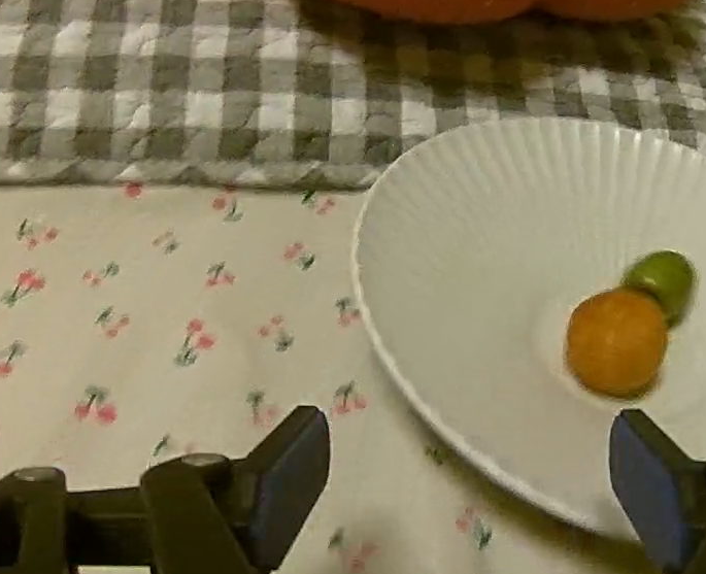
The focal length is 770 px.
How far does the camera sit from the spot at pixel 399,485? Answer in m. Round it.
0.23 m
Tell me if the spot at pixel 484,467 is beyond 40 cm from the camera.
No
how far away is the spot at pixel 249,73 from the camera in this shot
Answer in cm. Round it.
32 cm
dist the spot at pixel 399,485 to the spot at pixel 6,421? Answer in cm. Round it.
13 cm
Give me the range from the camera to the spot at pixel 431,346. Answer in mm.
240 mm
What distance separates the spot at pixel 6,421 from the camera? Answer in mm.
232 mm
